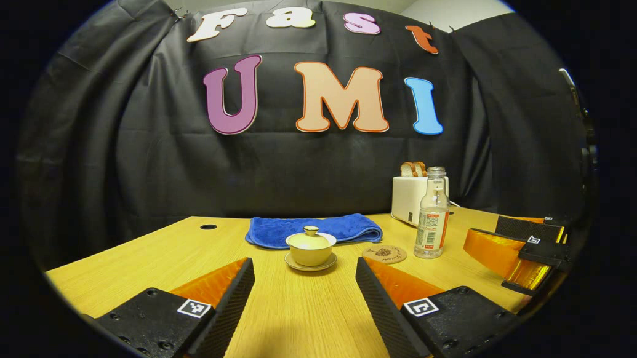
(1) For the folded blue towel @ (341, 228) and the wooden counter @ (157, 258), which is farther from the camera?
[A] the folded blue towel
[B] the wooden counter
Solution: A
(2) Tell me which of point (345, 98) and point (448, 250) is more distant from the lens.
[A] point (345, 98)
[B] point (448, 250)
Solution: A
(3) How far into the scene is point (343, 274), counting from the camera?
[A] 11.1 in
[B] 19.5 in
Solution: A
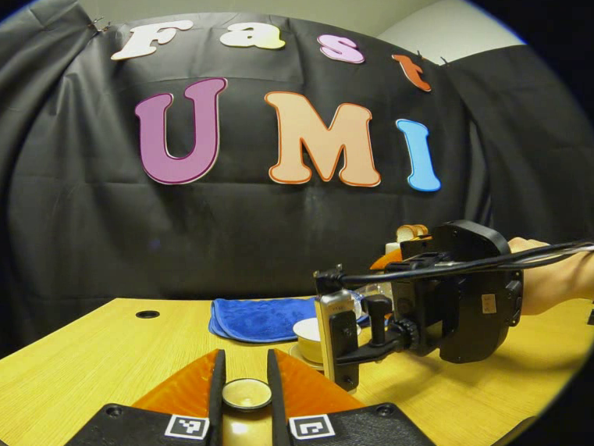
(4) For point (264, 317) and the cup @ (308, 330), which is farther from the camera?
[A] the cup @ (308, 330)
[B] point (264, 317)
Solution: B
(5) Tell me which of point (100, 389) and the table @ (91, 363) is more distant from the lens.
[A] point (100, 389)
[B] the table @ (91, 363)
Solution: B
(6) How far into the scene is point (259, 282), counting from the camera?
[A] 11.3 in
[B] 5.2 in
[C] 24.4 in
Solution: C
